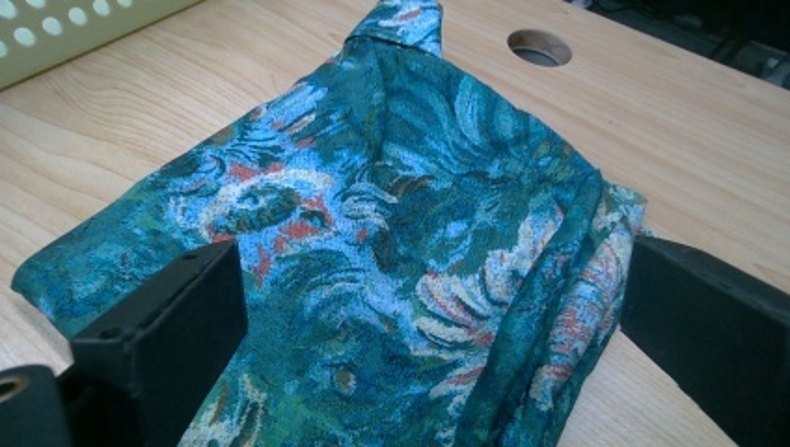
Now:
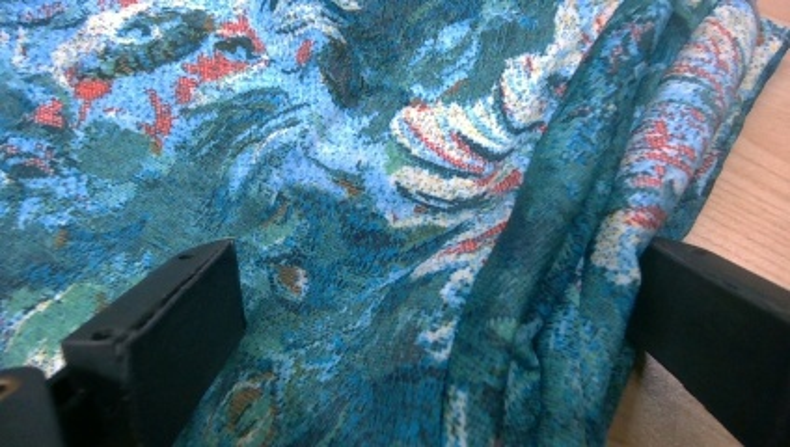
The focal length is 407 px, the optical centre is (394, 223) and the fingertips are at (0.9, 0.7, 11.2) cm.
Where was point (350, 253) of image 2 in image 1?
[386, 368]
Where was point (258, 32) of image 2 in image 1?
[330, 211]
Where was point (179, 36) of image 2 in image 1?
[277, 206]
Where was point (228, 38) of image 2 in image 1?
[308, 210]
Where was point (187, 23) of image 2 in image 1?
[282, 196]
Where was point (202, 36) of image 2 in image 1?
[292, 208]
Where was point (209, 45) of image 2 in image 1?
[296, 215]
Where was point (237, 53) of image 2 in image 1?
[314, 221]
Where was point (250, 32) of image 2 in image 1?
[324, 209]
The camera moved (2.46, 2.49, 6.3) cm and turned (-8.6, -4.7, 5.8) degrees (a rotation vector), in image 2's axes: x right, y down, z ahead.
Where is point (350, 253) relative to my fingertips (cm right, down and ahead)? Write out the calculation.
In image 1: (386, 368)
Lens distortion: small
With the camera's turn undone = (386, 368) rotated by (8.6, 4.7, -5.8) degrees = (430, 301)
Disparity in x = 430 − 350 = 80 px
Pixels from centre = 430 − 394 = 36 px
Depth = (focal length × move right − pixels from centre × move ahead) ÷ disparity = (407 × 2.46 − 36 × 6.3) ÷ 80 = (1001.22 − 226.8) ÷ 80 = 774.42 ÷ 80 = 9.7 cm
Right of the camera = (x − centre x) × depth ÷ focal length = (350 − 394) × 9.7 ÷ 407 = -1.0 cm
Down from the camera = (y − centre y) × depth ÷ focal length = (253 − 223) × 9.7 ÷ 407 = 0.7 cm
Offset = (right, down, depth) − fingertips = (-1.0, 0.7, 9.7) − (0.9, 0.7, 11.2) = (-1.9, 0.0, -1.5) cm
Is that point where the fingertips would close? yes
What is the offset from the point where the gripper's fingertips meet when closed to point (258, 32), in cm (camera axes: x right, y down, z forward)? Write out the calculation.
In image 1: (330, 211)
Lens distortion: small
With the camera's turn undone = (330, 211) rotated by (8.6, 4.7, -5.8) degrees = (359, 155)
Disparity in y = 155 − 32 = 123 px
Pixels from centre = 155 − 223 = -68 px
Depth = (focal length × move down − pixels from centre × move ahead) ÷ disparity = (407 × 2.49 − (-68) × 6.3) ÷ 123 = (1013.43 − (-428.4)) ÷ 123 = 1441.83 ÷ 123 = 11.7 cm
Right of the camera = (x − centre x) × depth ÷ focal length = (258 − 394) × 11.7 ÷ 407 = -3.9 cm
Down from the camera = (y − centre y) × depth ÷ focal length = (32 − 223) × 11.7 ÷ 407 = -5.5 cm
Offset = (right, down, depth) − fingertips = (-3.9, -5.5, 11.7) − (0.9, 0.7, 11.2) = (-4.8, -6.2, 0.5) cm
Is that point where the fingertips would close? no
